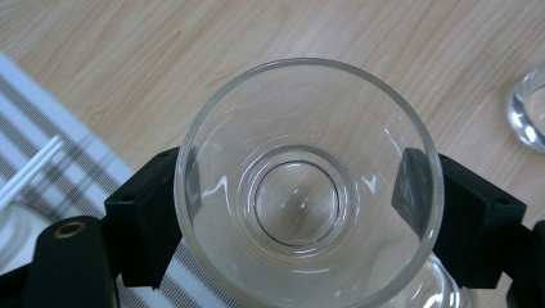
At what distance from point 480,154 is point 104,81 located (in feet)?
0.970

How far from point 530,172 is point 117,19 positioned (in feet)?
1.136

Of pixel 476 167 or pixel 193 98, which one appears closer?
pixel 476 167

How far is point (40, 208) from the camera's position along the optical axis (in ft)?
0.699

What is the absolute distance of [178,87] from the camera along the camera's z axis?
0.228m

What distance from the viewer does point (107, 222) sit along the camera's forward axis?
2.72 inches

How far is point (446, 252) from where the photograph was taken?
0.079m

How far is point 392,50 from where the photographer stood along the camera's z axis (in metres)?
0.216

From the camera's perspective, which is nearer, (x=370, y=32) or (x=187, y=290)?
(x=187, y=290)

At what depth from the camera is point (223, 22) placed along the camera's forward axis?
240 millimetres

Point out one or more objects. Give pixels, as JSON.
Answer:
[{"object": "held glass", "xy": [309, 186]}]

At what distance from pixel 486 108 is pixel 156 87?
0.825ft

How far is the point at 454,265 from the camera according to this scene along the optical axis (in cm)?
7.6

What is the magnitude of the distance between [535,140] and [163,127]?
10.41 inches

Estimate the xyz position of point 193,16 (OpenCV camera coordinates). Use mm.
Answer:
(-70, -122, 245)

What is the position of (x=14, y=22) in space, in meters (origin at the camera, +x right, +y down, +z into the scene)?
(-0.245, -0.125, 0.264)

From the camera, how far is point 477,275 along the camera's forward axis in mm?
71

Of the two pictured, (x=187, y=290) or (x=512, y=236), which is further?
(x=187, y=290)
